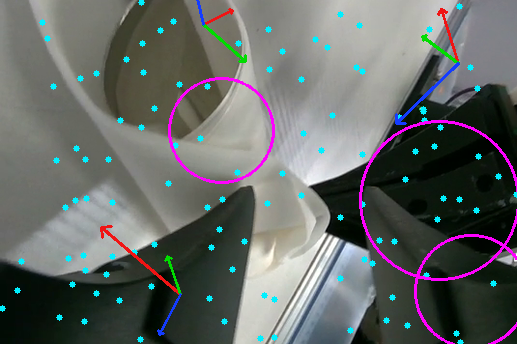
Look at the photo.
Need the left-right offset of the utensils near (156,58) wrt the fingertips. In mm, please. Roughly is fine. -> About 44 mm left, I think.
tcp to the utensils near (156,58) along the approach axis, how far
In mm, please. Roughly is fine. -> Roughly 23 mm ahead of the tips.
